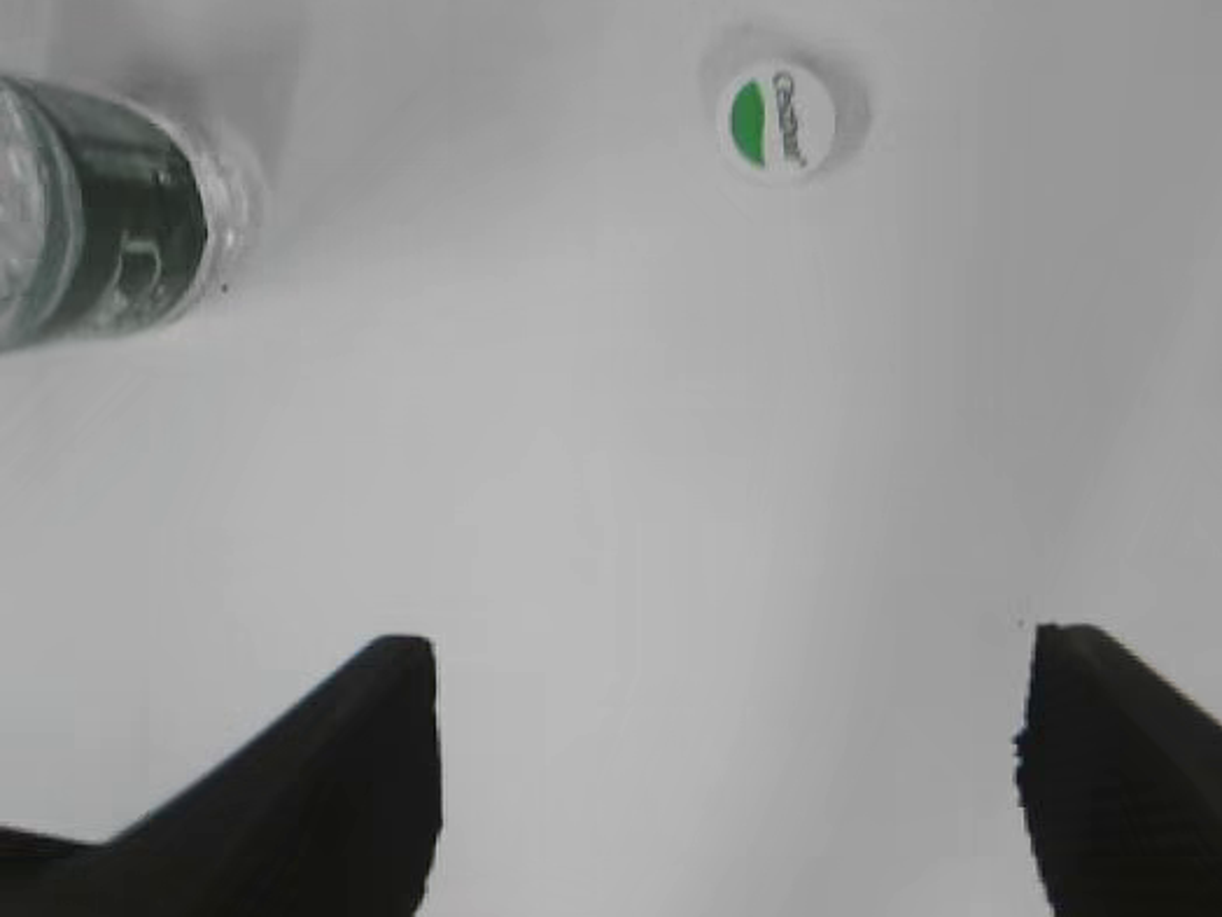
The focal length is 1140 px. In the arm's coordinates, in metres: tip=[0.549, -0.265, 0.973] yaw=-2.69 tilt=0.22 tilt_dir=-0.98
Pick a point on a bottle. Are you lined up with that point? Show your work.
Bottle: pixel (131, 206)
Going straight down, the gripper lands at: (749, 428)
Error right in the image ≈ -0.125 m
Error up in the image ≈ 0.055 m
Image right, in the arm's axes = (cos(yaw), sin(yaw)) = (cos(-2.69), sin(-2.69)) = (-0.900, -0.436)
Image up, in the arm's axes = (-sin(yaw), cos(yaw)) = (0.436, -0.900)
Move = error right * image right + error up * image up = -0.125 * (-0.900, -0.436) + 0.055 * (0.436, -0.900) = (0.136, 0.005) m
Target = tip + move = (0.549, -0.265) + (0.136, 0.005) = (0.685, -0.260) m
Length of the move = sqrt(0.136^2 + 0.005^2) = 0.136 m
Lined up (within 0.02 m)? 0.136 >= 0.02, so no
